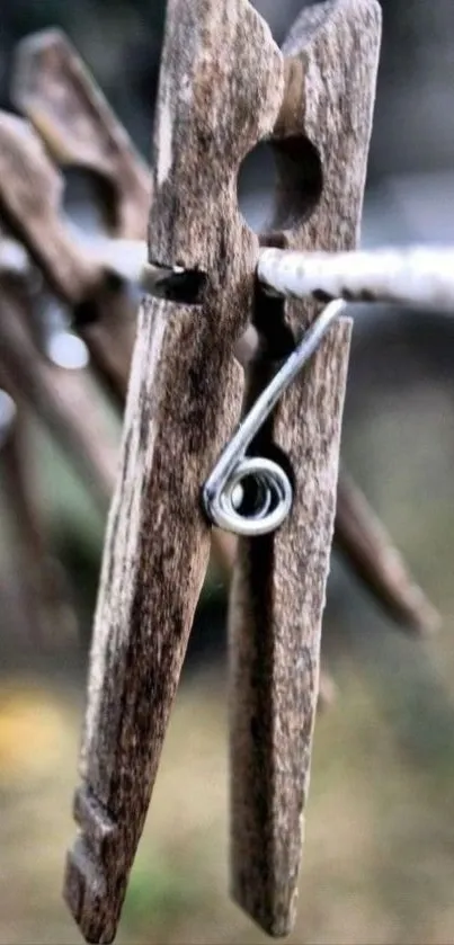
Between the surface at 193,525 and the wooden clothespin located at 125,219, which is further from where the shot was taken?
the wooden clothespin located at 125,219

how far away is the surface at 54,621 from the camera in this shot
roughly 0.216 metres

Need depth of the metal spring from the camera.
roughly 0.116 metres

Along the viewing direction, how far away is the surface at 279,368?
roughly 0.115 metres

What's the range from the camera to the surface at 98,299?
roughly 0.153 metres

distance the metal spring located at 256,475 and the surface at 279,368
roughly 0.008 metres

